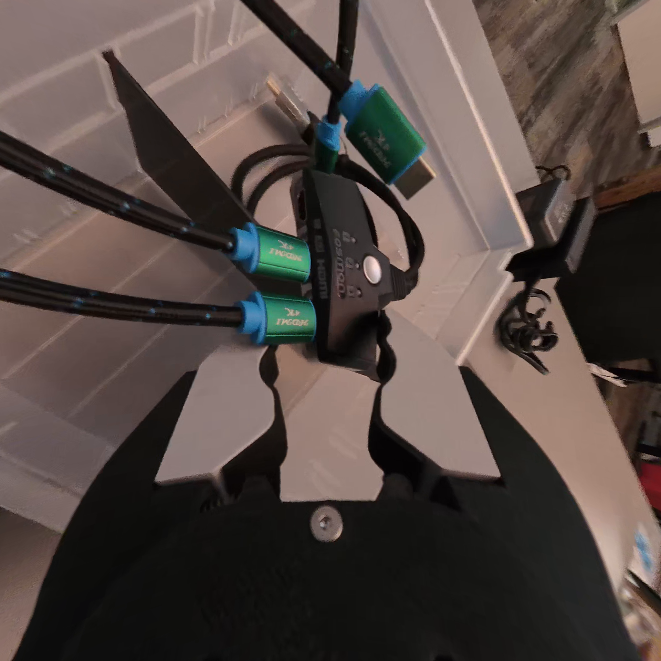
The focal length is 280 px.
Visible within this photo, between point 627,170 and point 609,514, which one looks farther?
point 627,170

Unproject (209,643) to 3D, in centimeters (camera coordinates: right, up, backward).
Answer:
(-1.7, -4.3, -3.8)

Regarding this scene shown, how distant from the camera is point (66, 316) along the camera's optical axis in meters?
0.152

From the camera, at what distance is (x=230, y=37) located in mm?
136

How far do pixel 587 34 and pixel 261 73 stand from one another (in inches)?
132.98

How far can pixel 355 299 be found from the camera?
0.117 m

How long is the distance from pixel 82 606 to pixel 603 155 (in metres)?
3.472

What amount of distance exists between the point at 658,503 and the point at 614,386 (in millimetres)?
1534

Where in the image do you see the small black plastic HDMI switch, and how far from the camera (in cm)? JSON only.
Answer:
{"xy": [343, 264], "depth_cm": 11.5}

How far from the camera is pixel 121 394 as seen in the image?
6.51 inches

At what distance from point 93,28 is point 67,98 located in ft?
0.084

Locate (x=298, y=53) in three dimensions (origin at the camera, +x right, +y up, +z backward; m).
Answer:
(-0.010, 0.092, -0.092)

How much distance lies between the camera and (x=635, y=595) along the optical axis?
45.7cm

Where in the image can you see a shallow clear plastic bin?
(461,118)

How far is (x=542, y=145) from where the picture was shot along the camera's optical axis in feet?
5.801

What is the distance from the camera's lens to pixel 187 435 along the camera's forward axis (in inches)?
2.78

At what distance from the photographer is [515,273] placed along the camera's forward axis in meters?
0.350

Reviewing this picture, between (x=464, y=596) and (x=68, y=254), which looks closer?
(x=464, y=596)
